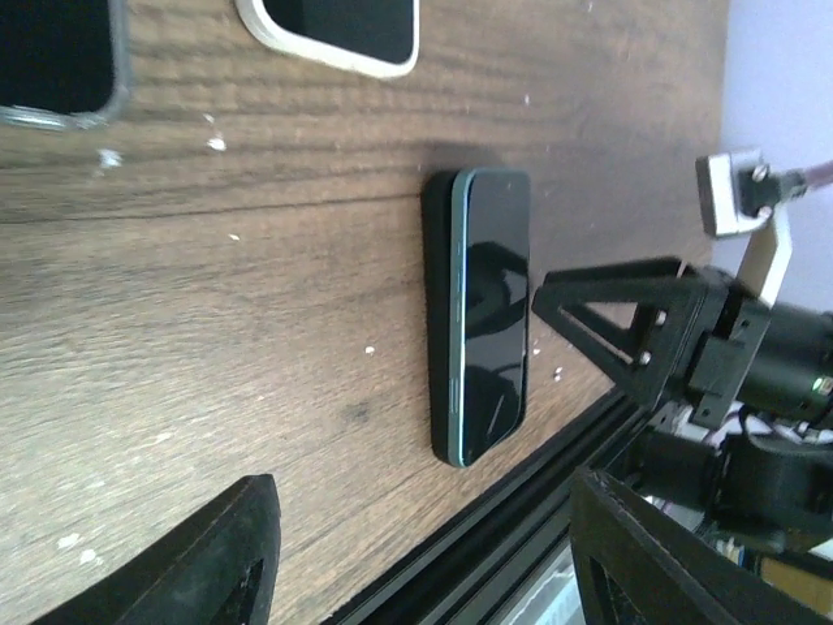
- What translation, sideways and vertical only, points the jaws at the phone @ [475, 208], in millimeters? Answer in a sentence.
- Aiming the tool tip at the phone @ [475, 208] without moving forward requires 24 millimeters to the right and 18 millimeters up.
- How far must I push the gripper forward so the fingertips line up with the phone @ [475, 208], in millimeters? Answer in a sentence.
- The fingertips would draw even with the phone @ [475, 208] after a forward move of 163 millimeters.
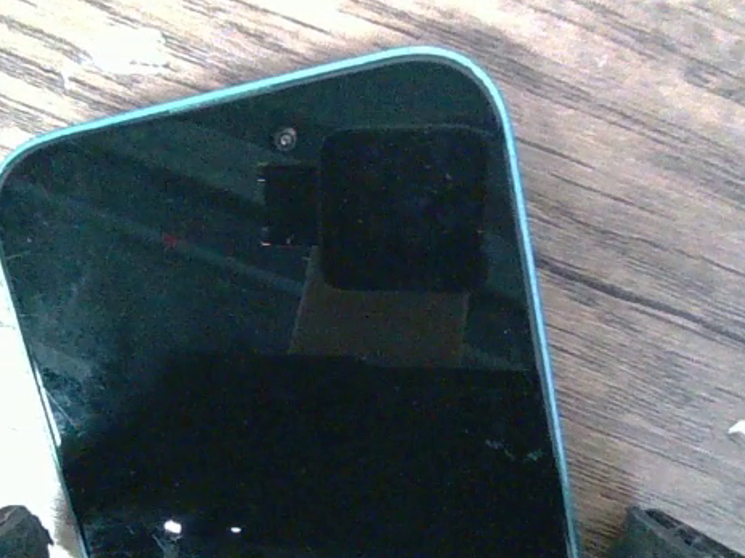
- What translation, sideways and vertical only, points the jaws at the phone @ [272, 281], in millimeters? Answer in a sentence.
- Aiming the tool tip at the phone @ [272, 281] without moving forward requires 9 millimeters to the left and 38 millimeters up.
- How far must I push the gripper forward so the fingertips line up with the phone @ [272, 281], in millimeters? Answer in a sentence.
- The fingertips would draw even with the phone @ [272, 281] after a forward move of 12 millimeters.
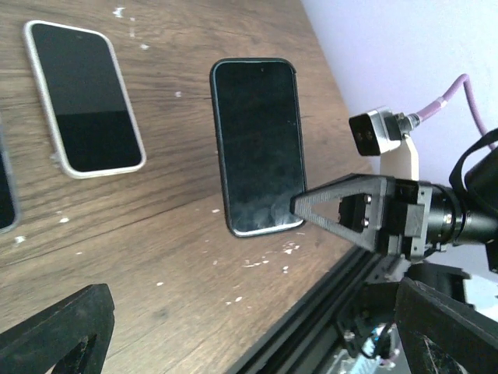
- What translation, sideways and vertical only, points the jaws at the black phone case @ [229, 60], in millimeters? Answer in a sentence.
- Aiming the tool tip at the black phone case @ [229, 60] without moving forward requires 19 millimeters to the left and 63 millimeters up.
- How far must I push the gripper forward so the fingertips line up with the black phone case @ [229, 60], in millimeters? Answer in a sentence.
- The fingertips would draw even with the black phone case @ [229, 60] after a forward move of 197 millimeters.
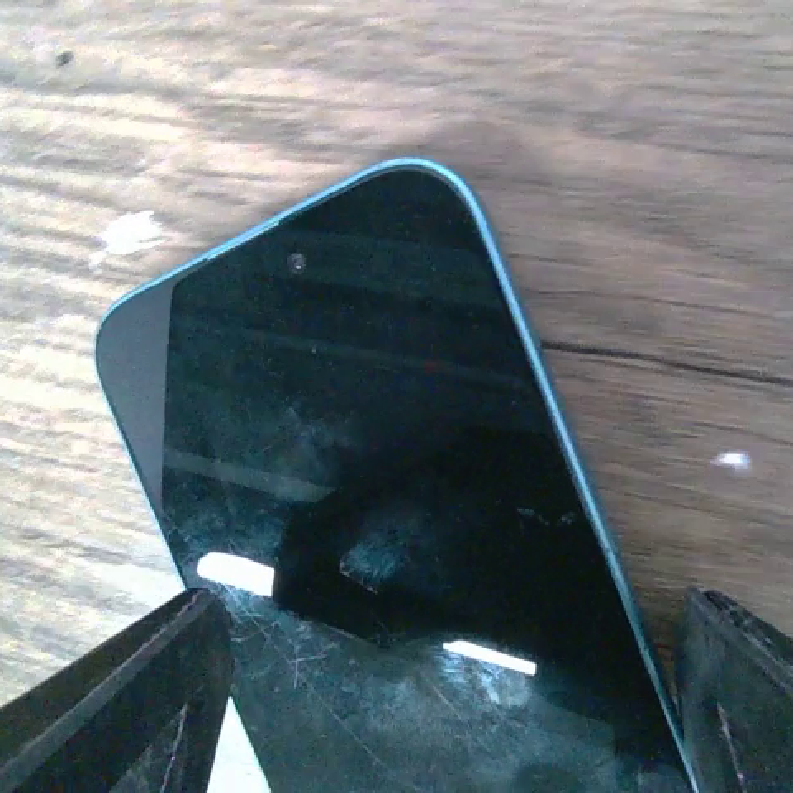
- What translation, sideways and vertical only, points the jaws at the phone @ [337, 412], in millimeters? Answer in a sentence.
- Aiming the tool tip at the phone @ [337, 412] without moving forward requires 18 millimeters to the left and 27 millimeters up.
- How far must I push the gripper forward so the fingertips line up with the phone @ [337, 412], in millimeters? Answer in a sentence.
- The fingertips would draw even with the phone @ [337, 412] after a forward move of 17 millimeters.
